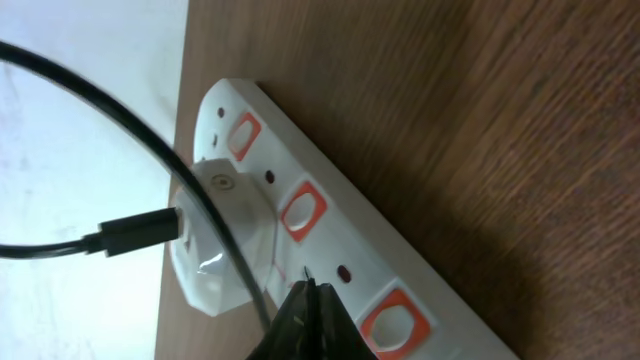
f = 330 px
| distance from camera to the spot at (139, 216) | 128 mm |
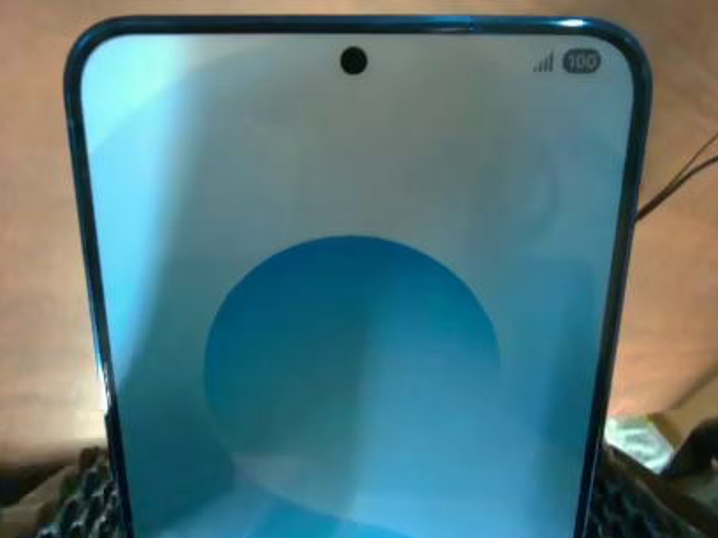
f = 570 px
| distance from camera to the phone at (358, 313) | 80 mm |
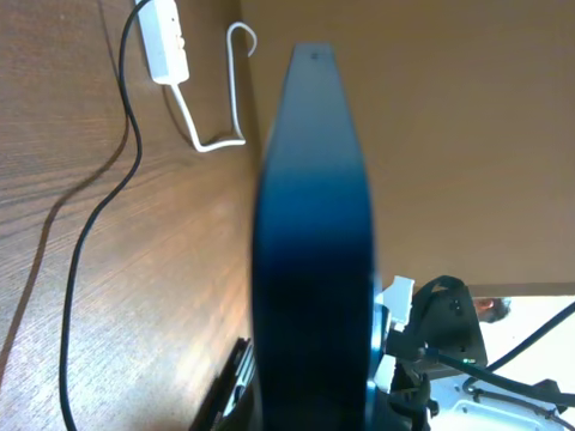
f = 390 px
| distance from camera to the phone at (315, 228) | 54 mm |
